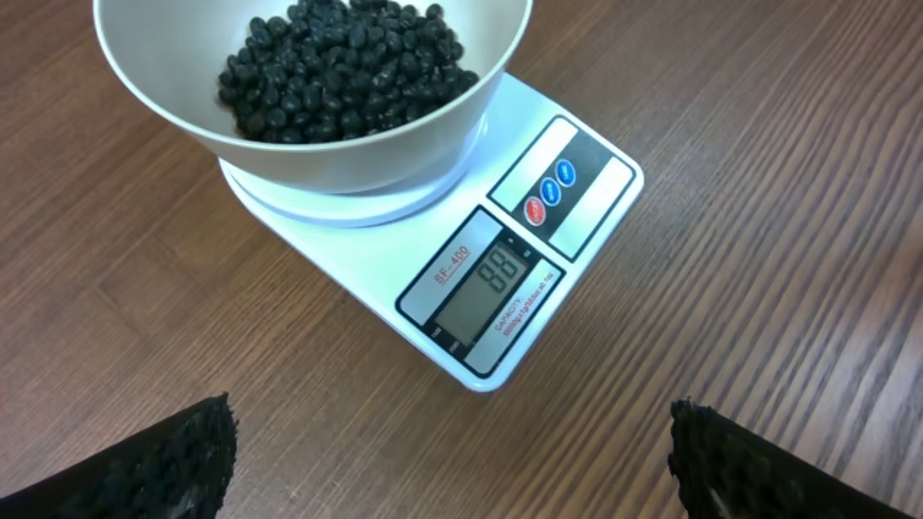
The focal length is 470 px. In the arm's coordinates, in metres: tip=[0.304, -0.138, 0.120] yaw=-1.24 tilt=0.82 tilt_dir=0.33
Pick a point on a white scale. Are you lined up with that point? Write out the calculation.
White scale: at (459, 250)
Where the gripper would land if lowered vertically: (461, 434)
Offset right in the image ~ -0.001 m
Offset up in the image ~ 0.084 m
Image right, in the arm's axes = (cos(yaw), sin(yaw)) = (cos(-1.24), sin(-1.24)) = (0.325, -0.946)
Image up, in the arm's axes = (-sin(yaw), cos(yaw)) = (0.946, 0.325)
Move = offset right * image right + offset up * image up = -0.001 * (0.325, -0.946) + 0.084 * (0.946, 0.325) = (0.079, 0.028) m
Target = tip + move = (0.304, -0.138) + (0.079, 0.028) = (0.383, -0.110) m
Distance to move = sqrt(0.079**2 + 0.028**2) = 0.084 m
Lined up (within 0.02 m)? 0.084 >= 0.02, so no
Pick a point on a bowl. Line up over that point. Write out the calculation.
Bowl: at (168, 38)
Where the gripper would land if lowered vertically: (461, 434)
Offset right in the image ~ -0.130 m
Offset up in the image ~ 0.162 m
Image right, in the arm's axes = (cos(yaw), sin(yaw)) = (cos(-1.24), sin(-1.24)) = (0.325, -0.946)
Image up, in the arm's axes = (-sin(yaw), cos(yaw)) = (0.946, 0.325)
Move = offset right * image right + offset up * image up = -0.130 * (0.325, -0.946) + 0.162 * (0.946, 0.325) = (0.111, 0.176) m
Target = tip + move = (0.304, -0.138) + (0.111, 0.176) = (0.415, 0.038) m
Distance to move = sqrt(0.111**2 + 0.176**2) = 0.208 m
Lined up already (within 0.02 m)? 0.208 >= 0.02, so no
